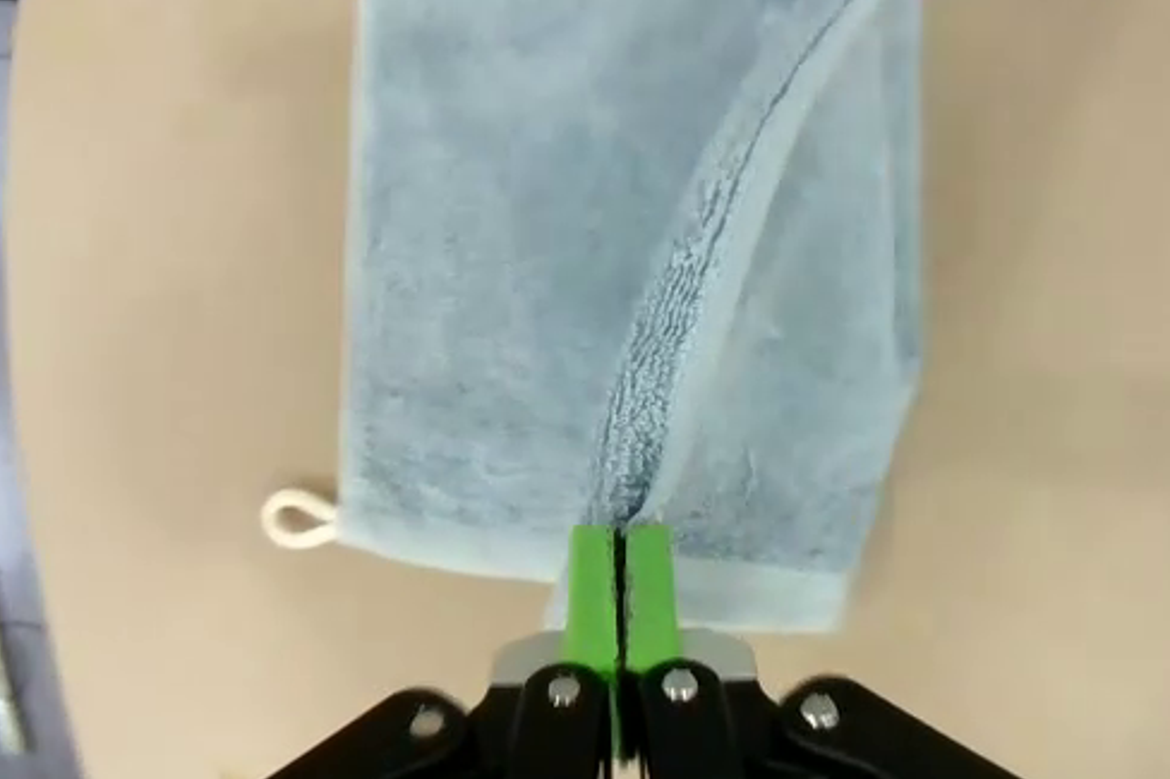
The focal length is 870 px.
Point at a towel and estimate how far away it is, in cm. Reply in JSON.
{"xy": [634, 183], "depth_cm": 26.5}
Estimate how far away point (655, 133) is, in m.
0.261
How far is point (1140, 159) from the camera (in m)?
0.241
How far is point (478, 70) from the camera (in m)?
0.265
